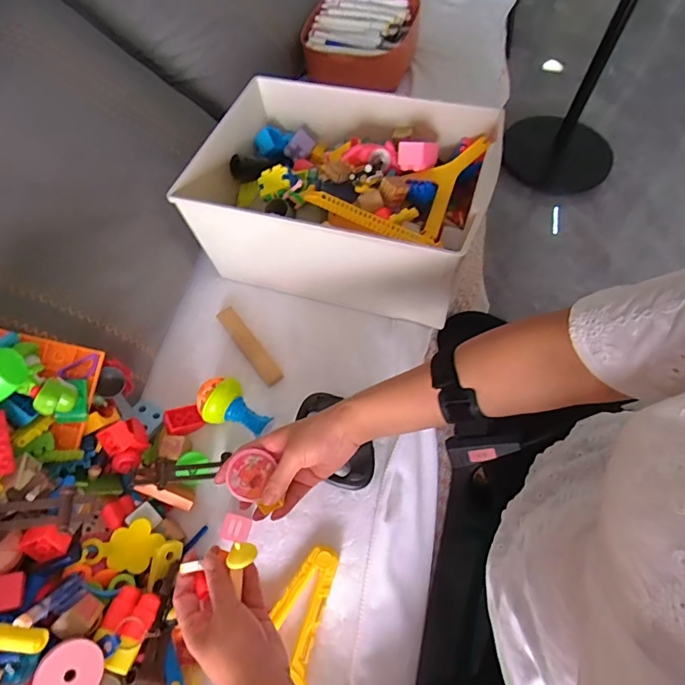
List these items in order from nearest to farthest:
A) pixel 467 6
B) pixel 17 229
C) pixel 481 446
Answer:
1. pixel 481 446
2. pixel 17 229
3. pixel 467 6

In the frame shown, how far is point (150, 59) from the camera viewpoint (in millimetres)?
866

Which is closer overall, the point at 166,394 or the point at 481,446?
the point at 481,446

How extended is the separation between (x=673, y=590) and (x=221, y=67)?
101.9cm

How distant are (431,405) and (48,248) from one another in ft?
1.740

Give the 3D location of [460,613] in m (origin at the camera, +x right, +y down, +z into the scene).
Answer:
(0.209, 0.481, 0.823)

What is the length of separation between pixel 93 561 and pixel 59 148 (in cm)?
53.9

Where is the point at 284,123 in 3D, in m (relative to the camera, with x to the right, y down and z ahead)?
(-0.099, -0.373, 0.792)

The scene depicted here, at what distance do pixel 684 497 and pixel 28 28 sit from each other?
0.928 metres

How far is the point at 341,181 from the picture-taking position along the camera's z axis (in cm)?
67.0

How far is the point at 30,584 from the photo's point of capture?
0.463m

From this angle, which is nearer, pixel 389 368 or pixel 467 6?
pixel 389 368

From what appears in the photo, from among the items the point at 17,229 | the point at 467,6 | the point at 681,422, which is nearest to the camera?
the point at 681,422

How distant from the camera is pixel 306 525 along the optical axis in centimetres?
56.3

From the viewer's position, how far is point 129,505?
1.829 feet

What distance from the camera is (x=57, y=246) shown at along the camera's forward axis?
612 millimetres

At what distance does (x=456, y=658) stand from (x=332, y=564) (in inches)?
17.20

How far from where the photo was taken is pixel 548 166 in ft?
4.742

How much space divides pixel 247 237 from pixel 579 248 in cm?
101.5

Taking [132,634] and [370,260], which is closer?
[132,634]

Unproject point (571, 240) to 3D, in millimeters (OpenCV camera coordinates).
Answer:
(632, -282, 1281)

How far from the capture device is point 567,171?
1454mm

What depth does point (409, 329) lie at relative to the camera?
691mm
